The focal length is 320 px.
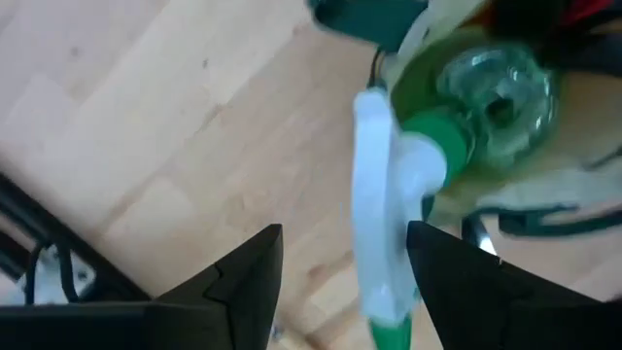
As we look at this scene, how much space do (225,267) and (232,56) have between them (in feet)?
0.805

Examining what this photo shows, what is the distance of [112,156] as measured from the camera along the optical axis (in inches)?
12.03

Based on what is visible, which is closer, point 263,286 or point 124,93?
point 263,286

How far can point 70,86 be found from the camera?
288 mm

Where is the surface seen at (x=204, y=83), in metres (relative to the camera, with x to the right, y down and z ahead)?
(-0.098, -0.086, 0.283)

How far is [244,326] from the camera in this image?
6.7 cm

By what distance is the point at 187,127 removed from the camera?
29.5cm

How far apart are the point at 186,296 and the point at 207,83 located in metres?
0.258

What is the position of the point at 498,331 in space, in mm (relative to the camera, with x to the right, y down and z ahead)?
(36, 30, 62)

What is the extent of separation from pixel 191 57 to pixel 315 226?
0.637ft

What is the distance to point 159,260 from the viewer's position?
33.6cm

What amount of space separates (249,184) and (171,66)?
0.417 ft

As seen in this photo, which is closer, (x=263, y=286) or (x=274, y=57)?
(x=263, y=286)

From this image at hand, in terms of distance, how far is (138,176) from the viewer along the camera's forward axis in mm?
311

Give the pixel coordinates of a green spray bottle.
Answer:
[491,88]

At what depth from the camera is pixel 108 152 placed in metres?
0.304

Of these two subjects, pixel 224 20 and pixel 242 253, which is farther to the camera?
pixel 224 20

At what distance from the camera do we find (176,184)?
0.312m
